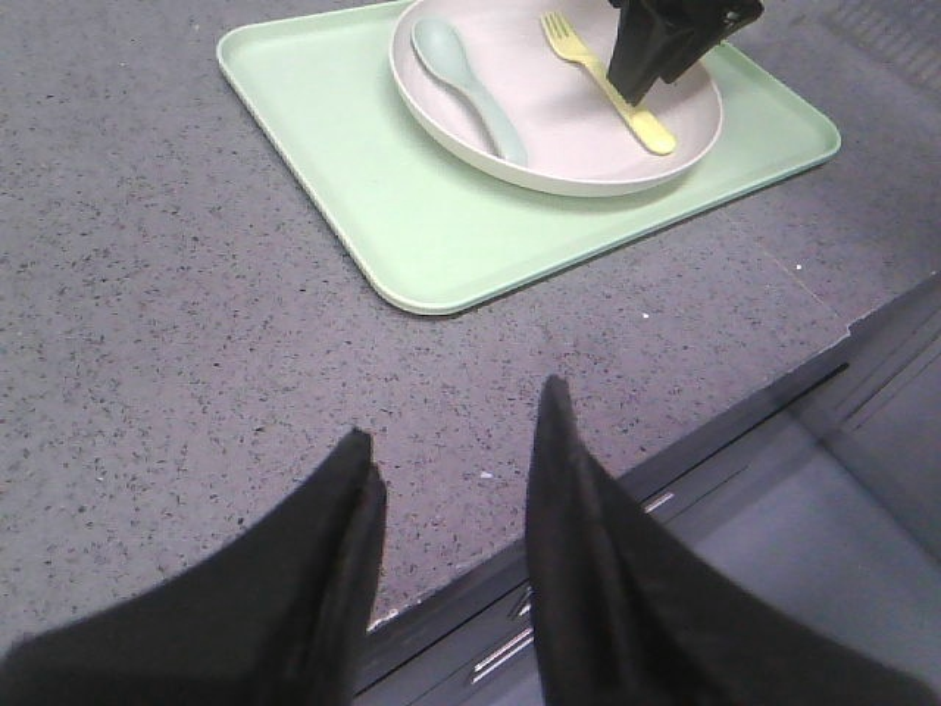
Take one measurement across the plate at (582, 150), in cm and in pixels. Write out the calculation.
True size ≈ 21.7 cm
Edges: (402, 98), (719, 98)
Apparent size = 719 - 402 = 317 px
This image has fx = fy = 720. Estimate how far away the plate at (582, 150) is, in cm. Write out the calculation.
Depth = focal length * true size / apparent size = 720 * 21.7 / 317 = 49.3 cm
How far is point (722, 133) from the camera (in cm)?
51.2
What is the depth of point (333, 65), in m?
0.486
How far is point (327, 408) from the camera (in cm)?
32.8
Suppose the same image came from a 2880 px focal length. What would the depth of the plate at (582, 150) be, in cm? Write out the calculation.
Depth = focal length * true size / apparent size = 2880 * 21.7 / 317 = 197.1 cm
